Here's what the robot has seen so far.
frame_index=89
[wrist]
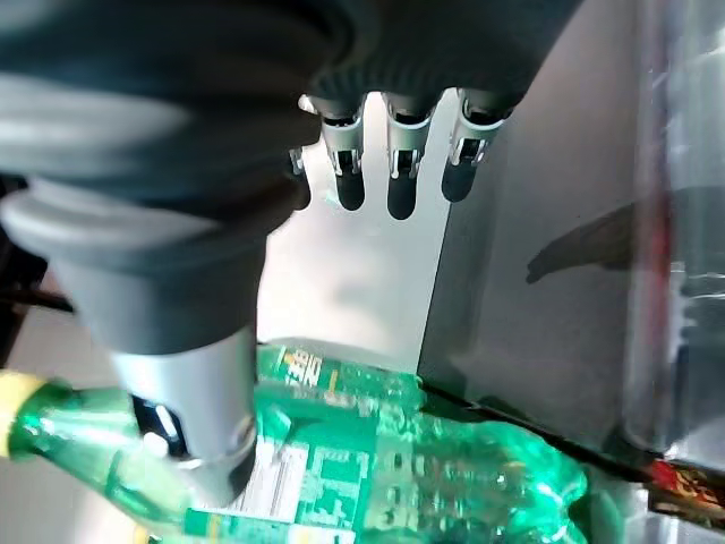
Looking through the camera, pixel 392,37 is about 6.4cm away.
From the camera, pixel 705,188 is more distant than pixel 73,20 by 12.3cm.
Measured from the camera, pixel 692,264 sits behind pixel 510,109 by 3.9cm.
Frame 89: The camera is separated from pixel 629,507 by 14.5cm.
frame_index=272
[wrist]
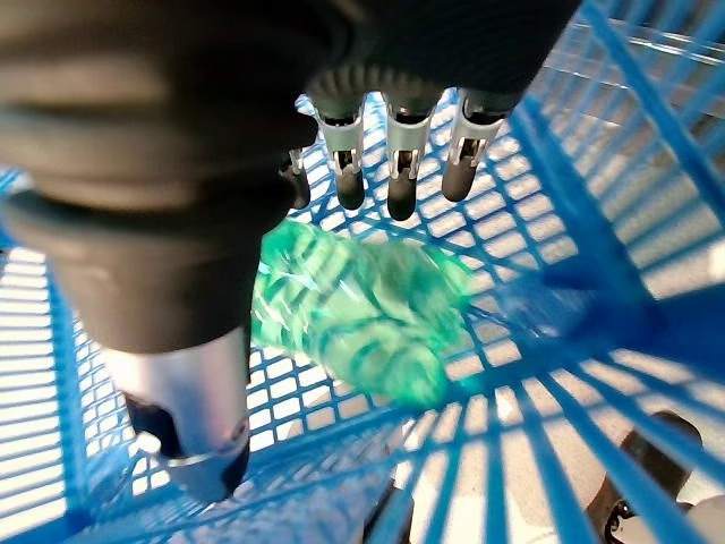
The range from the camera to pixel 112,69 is 4.1cm.
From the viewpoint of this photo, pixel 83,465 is 28.9cm away.
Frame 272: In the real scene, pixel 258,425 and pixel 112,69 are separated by 22.7cm, point to point.
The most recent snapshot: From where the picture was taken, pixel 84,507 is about 27.9cm away.
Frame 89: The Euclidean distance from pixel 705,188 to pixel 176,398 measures 22.1cm.
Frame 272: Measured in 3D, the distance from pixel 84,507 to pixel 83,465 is 3.1cm.
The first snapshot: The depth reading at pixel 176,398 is 6.7cm.
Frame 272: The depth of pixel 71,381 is 31.1cm.
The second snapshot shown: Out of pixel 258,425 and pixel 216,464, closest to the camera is pixel 216,464.
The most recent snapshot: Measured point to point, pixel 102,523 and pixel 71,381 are 11.9cm apart.
